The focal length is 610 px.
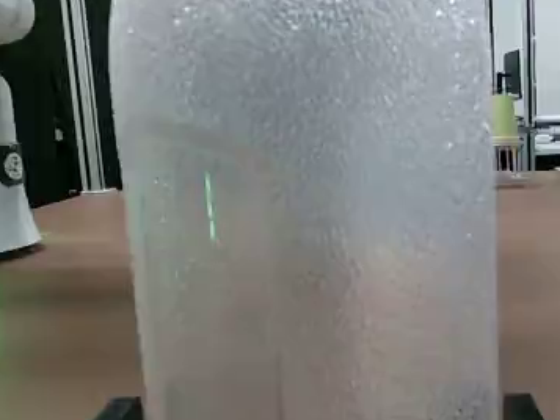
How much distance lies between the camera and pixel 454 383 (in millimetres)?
132

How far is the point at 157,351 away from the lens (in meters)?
0.139

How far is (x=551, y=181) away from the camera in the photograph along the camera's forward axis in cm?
119.0

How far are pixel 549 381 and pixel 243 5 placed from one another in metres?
0.342

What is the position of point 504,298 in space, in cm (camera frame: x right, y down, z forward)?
(20.0, 7.9, 52.4)

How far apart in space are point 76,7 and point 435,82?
160.2cm

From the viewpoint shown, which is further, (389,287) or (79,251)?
(79,251)

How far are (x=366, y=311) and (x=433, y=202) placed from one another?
0.086 feet

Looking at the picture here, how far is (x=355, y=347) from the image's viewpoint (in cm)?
12.4

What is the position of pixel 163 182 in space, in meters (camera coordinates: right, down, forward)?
(-0.023, -0.006, 0.126)

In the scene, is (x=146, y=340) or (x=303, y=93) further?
(x=146, y=340)

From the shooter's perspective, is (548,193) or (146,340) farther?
(548,193)

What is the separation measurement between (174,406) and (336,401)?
37 mm

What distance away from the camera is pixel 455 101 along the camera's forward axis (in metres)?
0.123

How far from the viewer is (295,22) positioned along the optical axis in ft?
0.366

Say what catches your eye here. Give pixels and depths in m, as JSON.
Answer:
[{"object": "bottle", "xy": [312, 201], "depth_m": 0.118}]

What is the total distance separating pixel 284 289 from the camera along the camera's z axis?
0.122 metres

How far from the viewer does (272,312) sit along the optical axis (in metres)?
0.124
